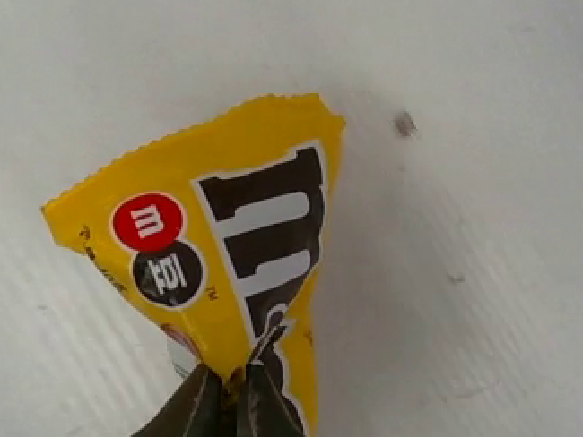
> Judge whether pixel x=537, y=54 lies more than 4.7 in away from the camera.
yes
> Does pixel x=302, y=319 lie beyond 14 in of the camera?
no
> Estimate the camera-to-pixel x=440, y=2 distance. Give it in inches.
8 in
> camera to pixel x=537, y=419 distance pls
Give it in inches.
8 in
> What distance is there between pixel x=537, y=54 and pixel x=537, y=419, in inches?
4 in
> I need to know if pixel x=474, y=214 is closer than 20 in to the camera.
yes
